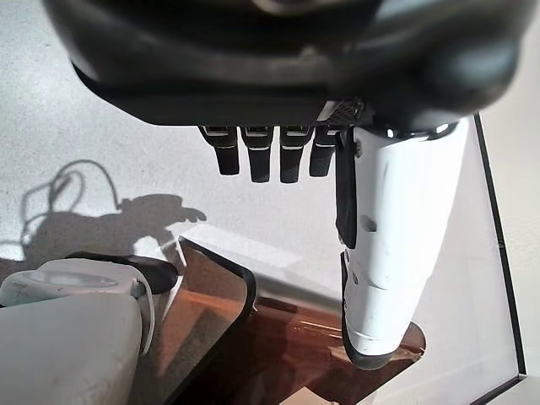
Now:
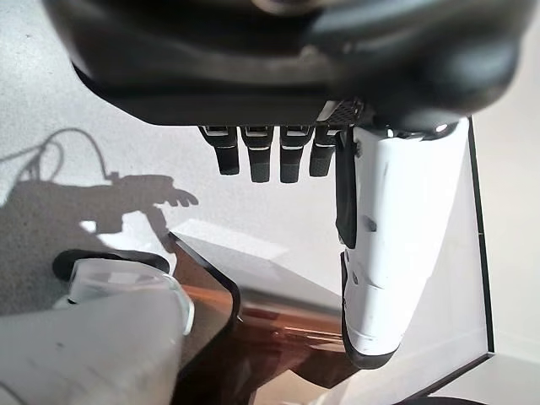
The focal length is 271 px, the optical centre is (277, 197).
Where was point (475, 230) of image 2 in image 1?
[495, 243]
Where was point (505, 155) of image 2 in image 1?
[521, 164]
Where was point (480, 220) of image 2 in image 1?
[500, 232]
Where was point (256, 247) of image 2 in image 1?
[267, 255]
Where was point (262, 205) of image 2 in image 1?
[273, 211]
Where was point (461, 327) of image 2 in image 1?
[488, 347]
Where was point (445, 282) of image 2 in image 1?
[468, 297]
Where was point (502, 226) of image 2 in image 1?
[524, 237]
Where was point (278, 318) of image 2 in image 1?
[296, 310]
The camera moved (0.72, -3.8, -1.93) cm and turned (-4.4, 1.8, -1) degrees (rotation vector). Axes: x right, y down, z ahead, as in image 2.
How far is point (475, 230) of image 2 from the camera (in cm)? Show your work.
Match in image 1: (495, 243)
Lens distortion: small
Without the rotation = (495, 243) rotated by (4.4, -1.8, 1) degrees = (479, 225)
Parallax in y = 225 − 230 = -5 px, too small to triangulate
Estimated depth ≈ 155.2 cm
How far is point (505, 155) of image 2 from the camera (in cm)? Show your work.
Match in image 1: (521, 164)
Lens distortion: small
Without the rotation = (521, 164) rotated by (4.4, -1.8, 1) degrees = (509, 148)
Parallax in y = 148 − 155 = -7 px, too small to triangulate
Estimated depth ≈ 146.4 cm
